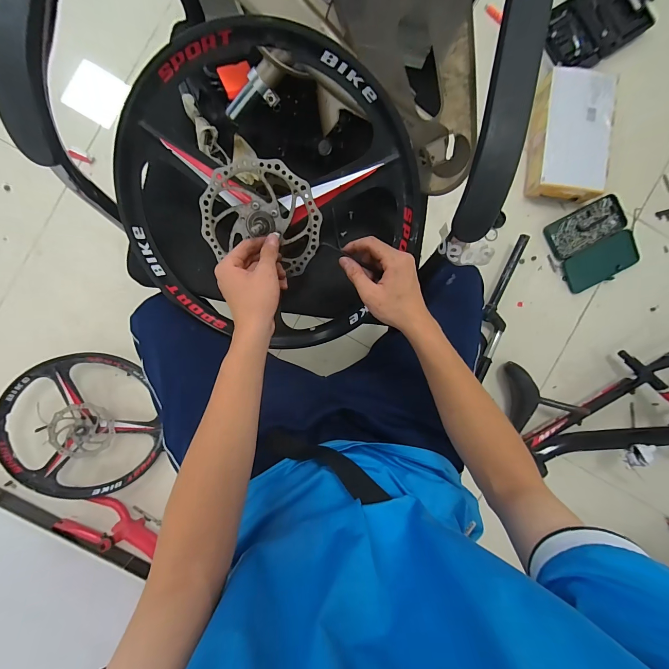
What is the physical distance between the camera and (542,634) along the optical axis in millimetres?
186

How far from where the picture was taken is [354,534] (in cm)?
30.7

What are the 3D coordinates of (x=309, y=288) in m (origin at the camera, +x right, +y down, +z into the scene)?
(-0.042, -0.074, 0.497)

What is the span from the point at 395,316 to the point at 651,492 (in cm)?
129.9

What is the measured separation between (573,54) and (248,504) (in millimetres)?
1502

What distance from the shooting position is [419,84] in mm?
380

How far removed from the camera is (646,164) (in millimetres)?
1012

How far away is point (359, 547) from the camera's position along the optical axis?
0.290m

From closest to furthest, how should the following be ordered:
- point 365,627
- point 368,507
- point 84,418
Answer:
point 365,627, point 368,507, point 84,418

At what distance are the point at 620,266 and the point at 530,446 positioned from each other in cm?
65.9

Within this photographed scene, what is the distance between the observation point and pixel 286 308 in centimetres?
50.0

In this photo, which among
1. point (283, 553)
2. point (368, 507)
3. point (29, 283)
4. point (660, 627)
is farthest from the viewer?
point (29, 283)

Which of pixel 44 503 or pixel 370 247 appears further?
pixel 44 503

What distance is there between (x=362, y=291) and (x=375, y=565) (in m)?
0.278

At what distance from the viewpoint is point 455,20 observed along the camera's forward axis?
34.0cm

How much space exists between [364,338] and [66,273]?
94.4 centimetres

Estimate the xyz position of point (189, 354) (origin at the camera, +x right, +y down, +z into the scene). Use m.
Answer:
(-0.225, 0.032, 0.474)

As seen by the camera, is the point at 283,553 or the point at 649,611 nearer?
the point at 649,611

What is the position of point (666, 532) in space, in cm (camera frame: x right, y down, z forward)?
(114.5, 68.5, 105.2)

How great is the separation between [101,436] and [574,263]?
1.519 meters

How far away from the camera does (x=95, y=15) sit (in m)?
0.738

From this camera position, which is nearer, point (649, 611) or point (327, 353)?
point (649, 611)

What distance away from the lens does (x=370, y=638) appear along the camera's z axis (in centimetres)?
23.1
